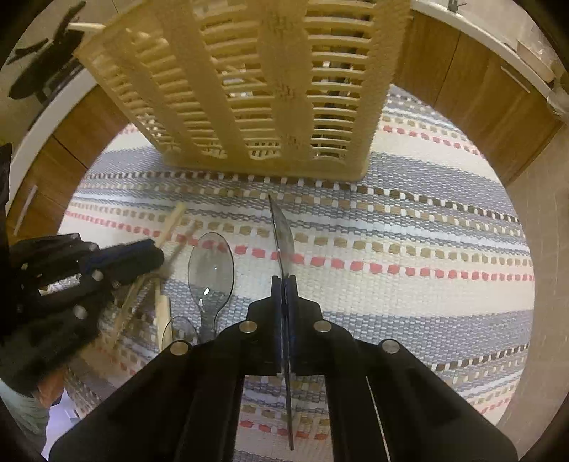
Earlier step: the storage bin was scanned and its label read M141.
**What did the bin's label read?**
M141

**I want the one farther from the camera, the spot at pixel 125,248 or the spot at pixel 355,361.**
The spot at pixel 125,248

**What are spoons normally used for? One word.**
Eating

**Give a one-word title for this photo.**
Cutlery

**Which of the basket at pixel 263,82 and the striped mat at pixel 391,249 is at the greater distance from the camera?**
The striped mat

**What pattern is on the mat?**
Woven stripes of small dashes

